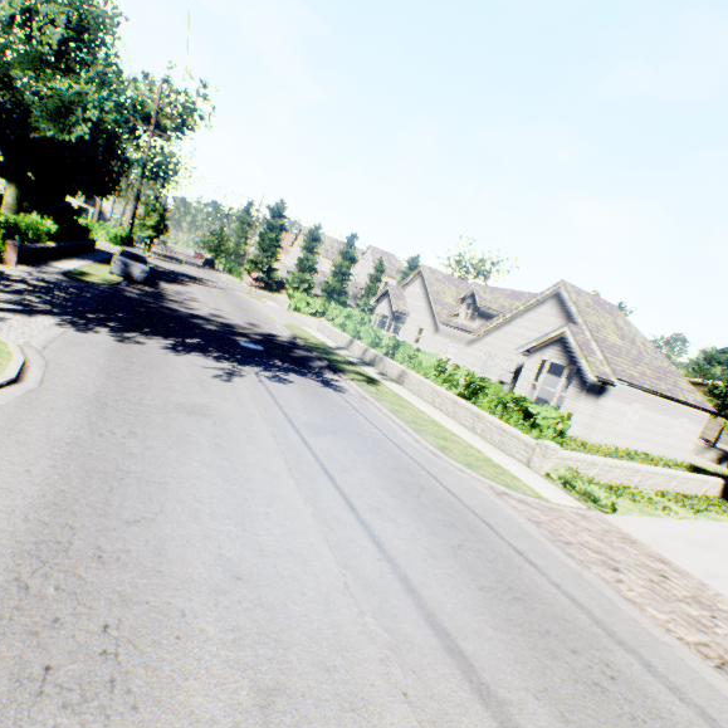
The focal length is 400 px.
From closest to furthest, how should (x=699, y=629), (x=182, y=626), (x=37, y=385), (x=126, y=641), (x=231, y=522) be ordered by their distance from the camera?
(x=126, y=641), (x=182, y=626), (x=231, y=522), (x=699, y=629), (x=37, y=385)

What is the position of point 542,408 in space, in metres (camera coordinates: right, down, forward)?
(5.60, 1.40, 12.68)

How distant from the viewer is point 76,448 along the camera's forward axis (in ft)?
17.9

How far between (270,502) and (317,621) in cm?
209

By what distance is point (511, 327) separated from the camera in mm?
26831

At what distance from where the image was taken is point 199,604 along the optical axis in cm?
367

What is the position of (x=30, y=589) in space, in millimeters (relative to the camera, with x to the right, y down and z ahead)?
(-2793, 1890, 3262)

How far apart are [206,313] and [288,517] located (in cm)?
1734

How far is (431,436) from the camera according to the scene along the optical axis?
11.5 metres

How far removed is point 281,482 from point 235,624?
9.33ft

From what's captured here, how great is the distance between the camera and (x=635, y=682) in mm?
4569

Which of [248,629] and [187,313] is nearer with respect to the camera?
[248,629]

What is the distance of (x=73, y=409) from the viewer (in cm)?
648

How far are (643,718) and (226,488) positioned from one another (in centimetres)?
545

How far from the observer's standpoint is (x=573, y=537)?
315 inches

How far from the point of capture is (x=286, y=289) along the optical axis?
6204cm

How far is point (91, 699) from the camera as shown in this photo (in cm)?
265

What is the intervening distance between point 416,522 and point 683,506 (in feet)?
40.7

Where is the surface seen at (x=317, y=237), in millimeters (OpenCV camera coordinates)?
(-6485, -17577, 56499)

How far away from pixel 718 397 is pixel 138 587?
5099 centimetres

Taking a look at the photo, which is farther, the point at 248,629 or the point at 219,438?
the point at 219,438

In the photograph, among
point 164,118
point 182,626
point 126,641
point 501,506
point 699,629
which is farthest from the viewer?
point 164,118

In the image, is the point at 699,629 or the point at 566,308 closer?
the point at 699,629
